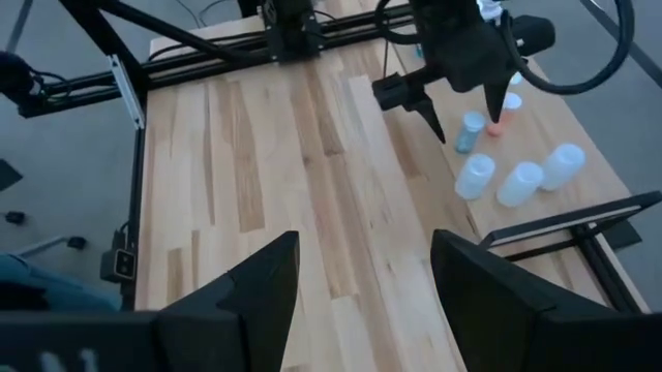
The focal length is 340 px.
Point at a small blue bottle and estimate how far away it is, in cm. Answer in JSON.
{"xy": [474, 122], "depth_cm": 41.1}
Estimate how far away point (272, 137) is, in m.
0.69
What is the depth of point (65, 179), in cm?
173.2
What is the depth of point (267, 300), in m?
0.07
